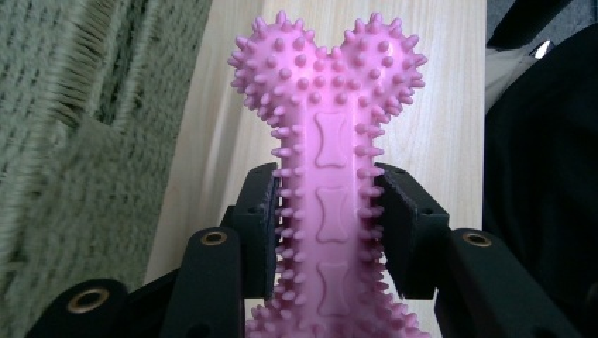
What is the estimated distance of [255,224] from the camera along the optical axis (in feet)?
0.229

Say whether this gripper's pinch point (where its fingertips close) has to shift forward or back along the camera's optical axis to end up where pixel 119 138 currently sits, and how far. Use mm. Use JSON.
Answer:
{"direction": "forward", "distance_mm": 39}

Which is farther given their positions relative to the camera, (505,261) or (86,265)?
(86,265)

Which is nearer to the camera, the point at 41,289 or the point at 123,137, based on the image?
the point at 41,289

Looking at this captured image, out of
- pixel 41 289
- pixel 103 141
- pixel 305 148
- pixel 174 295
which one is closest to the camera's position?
pixel 174 295

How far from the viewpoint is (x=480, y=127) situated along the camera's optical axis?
250 mm

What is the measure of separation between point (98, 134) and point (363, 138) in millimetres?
122

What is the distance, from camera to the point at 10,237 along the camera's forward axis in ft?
0.333

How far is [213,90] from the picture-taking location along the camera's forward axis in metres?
0.238

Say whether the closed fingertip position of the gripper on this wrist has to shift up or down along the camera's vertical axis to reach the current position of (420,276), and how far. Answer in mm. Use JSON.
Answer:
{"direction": "down", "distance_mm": 19}

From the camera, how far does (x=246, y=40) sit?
0.247ft

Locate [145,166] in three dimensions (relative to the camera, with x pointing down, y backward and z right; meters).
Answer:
(-0.001, -0.185, -0.093)

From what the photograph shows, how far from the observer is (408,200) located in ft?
0.239

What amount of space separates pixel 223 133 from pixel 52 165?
0.128 meters

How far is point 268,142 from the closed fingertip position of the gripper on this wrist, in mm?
128

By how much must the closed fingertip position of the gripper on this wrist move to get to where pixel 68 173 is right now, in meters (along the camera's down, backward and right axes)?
(-0.006, -0.008, -0.102)

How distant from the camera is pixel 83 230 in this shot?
0.448ft

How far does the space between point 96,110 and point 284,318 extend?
12.1 centimetres

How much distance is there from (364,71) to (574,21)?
4.728 feet

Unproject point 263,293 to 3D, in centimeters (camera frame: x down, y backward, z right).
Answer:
(3.0, -7.4, -0.9)

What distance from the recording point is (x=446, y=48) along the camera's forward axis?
260mm

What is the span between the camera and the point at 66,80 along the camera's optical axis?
11.4 cm

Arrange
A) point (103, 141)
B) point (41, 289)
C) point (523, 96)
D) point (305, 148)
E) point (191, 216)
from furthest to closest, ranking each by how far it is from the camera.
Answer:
point (523, 96) > point (191, 216) > point (103, 141) > point (41, 289) > point (305, 148)

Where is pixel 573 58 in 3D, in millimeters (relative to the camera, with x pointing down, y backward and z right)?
(-117, -319, 288)

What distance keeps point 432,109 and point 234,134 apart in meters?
0.160

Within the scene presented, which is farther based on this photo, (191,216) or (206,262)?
(191,216)

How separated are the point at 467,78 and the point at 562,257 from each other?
0.172 m
